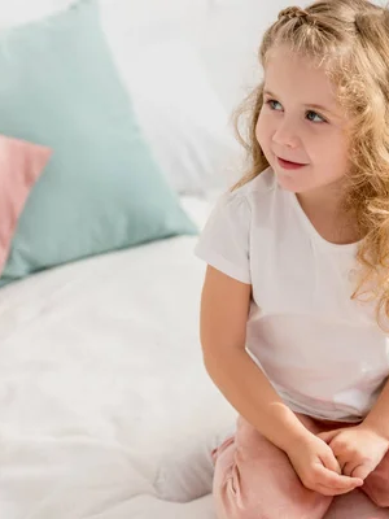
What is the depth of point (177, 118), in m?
2.49
